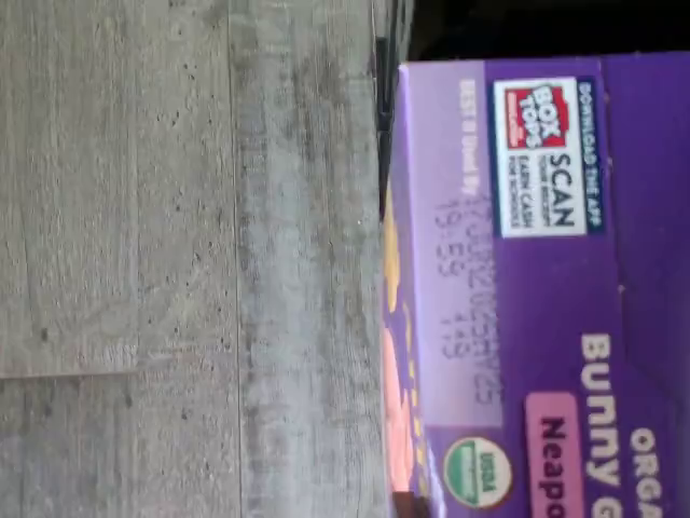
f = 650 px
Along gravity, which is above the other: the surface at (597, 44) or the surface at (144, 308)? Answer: the surface at (597, 44)
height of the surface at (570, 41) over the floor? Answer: roughly 133 millimeters
